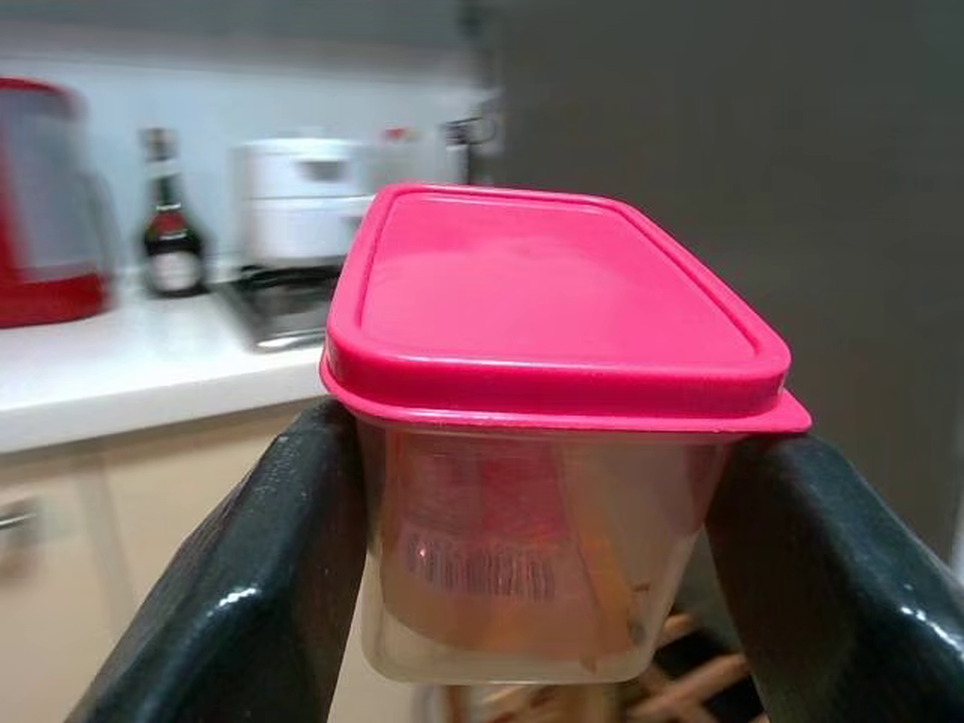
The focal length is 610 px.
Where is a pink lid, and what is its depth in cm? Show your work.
Location: (493, 308)
Edges: (334, 302), (757, 316)
Size in pixels = sqrt((757 - 334)^2 + (316 - 302)^2) = 423 px
Physical size ≈ 6.3 cm
Depth = focal length * physical size / size in pixels = 610 * 6.3 / 423 = 9.1 cm
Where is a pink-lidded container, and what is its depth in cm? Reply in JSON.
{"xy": [550, 377], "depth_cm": 7.2}
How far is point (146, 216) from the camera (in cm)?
98.1
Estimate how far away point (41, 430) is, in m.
0.48
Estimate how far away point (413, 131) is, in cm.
118.2
